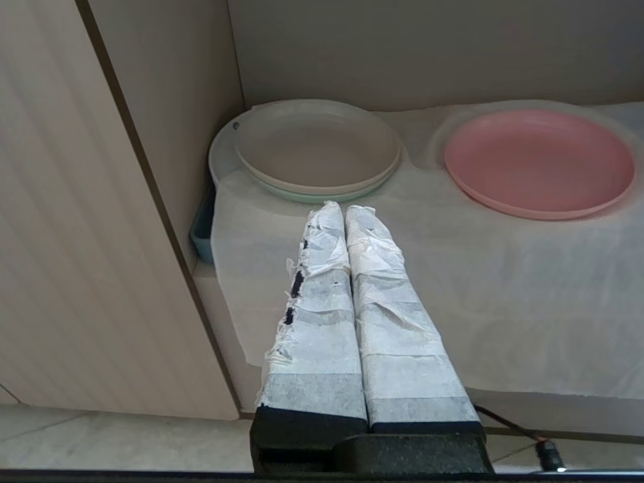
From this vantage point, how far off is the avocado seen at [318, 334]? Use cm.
Not in frame.
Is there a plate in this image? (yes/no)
Yes.
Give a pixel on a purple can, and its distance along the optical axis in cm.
Not in view.
